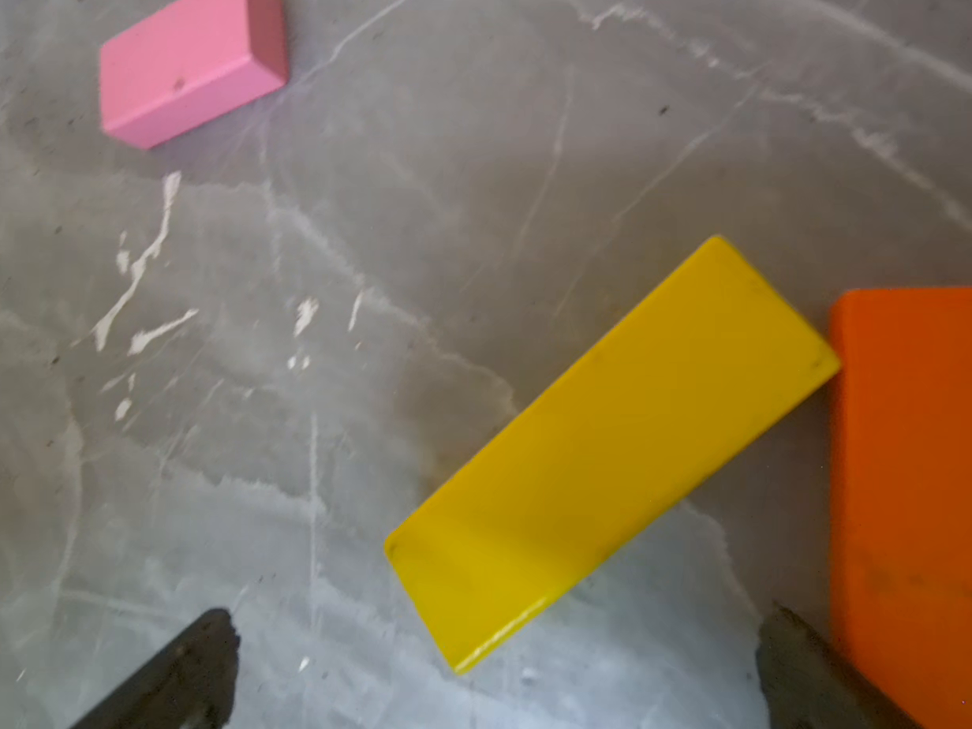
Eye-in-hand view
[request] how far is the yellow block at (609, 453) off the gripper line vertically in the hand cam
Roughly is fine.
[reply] Moving 3 centimetres up aligns it.
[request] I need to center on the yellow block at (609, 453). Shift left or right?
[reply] I'd say right.
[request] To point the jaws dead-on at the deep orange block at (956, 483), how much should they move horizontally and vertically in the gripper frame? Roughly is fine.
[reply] 7 centimetres right and 3 centimetres up, then it's aligned.
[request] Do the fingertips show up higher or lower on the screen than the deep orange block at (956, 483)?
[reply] In the image, the fingertips appear lower than the deep orange block at (956, 483).
